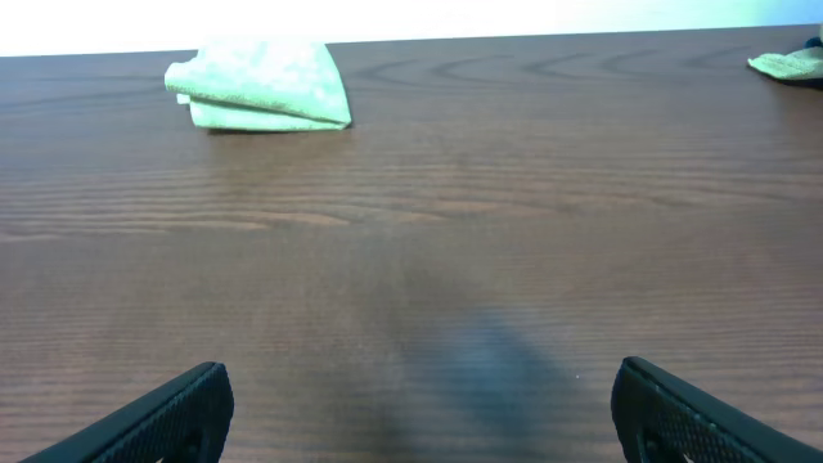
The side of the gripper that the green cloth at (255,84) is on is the left.
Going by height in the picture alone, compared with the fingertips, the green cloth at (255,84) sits higher.
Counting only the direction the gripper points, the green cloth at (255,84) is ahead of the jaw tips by 32.6 cm.
